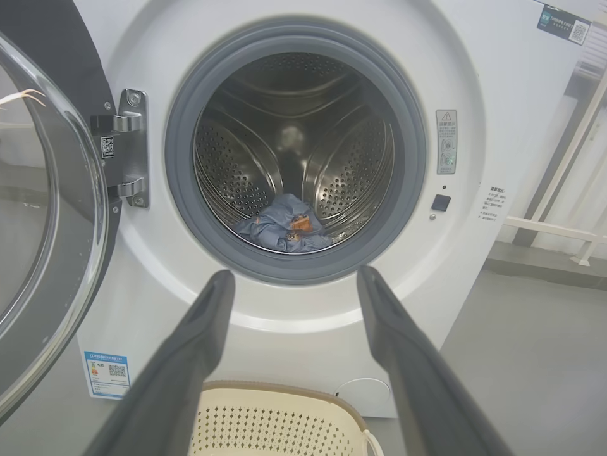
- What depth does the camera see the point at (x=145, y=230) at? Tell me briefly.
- 36.7 cm.
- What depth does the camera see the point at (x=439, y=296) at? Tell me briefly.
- 44.0 cm.
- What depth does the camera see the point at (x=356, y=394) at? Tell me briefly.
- 51.6 cm.
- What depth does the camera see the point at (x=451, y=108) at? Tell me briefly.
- 33.2 cm.
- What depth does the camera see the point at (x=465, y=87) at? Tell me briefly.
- 32.2 cm.
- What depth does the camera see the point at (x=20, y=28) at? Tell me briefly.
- 16.7 cm.
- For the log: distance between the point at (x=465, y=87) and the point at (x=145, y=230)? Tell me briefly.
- About 39.7 cm.
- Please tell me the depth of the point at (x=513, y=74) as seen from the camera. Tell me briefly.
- Roughly 31.4 cm.
